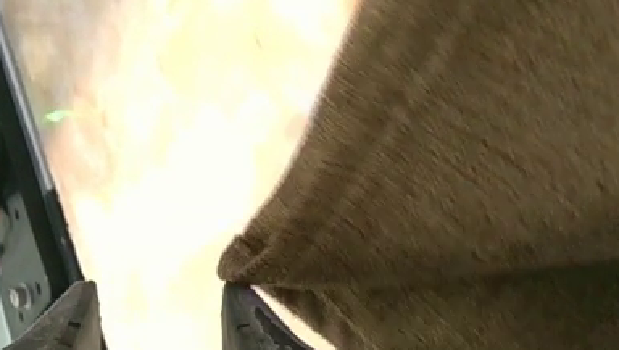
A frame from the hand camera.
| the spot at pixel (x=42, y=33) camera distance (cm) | 29.8 |
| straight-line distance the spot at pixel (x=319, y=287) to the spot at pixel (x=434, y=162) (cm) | 4.2 |
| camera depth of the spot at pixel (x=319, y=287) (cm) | 15.3 |
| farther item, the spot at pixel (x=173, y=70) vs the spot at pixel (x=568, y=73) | spot at pixel (x=173, y=70) |
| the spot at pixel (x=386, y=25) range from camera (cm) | 12.3 |
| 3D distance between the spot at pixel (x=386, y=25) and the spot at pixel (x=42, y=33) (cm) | 22.3 |
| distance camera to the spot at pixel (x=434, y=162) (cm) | 12.8 |
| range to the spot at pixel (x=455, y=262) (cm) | 13.1 |
